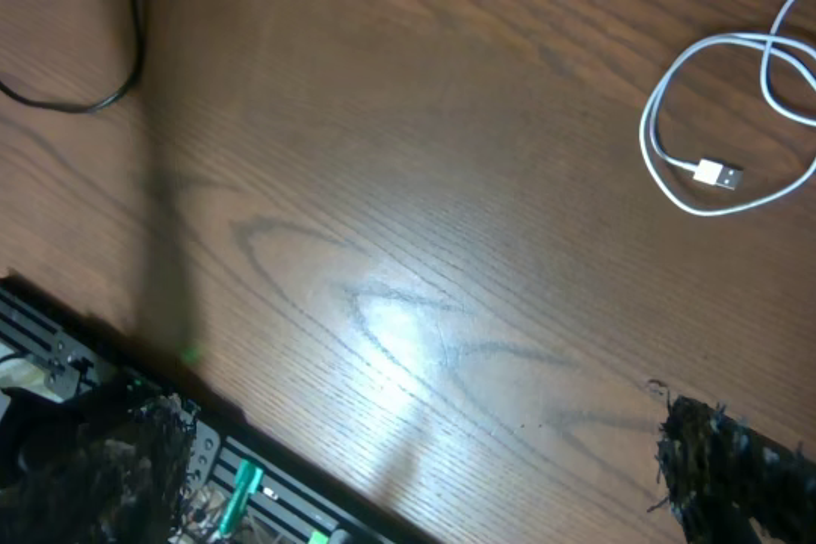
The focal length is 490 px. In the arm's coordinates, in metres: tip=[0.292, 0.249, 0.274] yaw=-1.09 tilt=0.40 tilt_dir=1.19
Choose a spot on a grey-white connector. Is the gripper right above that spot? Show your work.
Grey-white connector: at (717, 174)
Going straight down, the gripper lands at: (515, 271)
Offset right in the image ~ 0.128 m
Offset up in the image ~ 0.070 m
Image right, in the arm's axes = (cos(yaw), sin(yaw)) = (cos(-1.09), sin(-1.09)) = (0.462, -0.887)
Image up, in the arm's axes = (-sin(yaw), cos(yaw)) = (0.887, 0.462)
Move = offset right * image right + offset up * image up = 0.128 * (0.462, -0.887) + 0.070 * (0.887, 0.462) = (0.121, -0.081) m
Target = tip + move = (0.292, 0.249) + (0.121, -0.081) = (0.413, 0.168) m
Distance to move = sqrt(0.121**2 + (-0.081)**2) = 0.146 m
Lined up (within 0.02 m)? 0.146 >= 0.02, so no
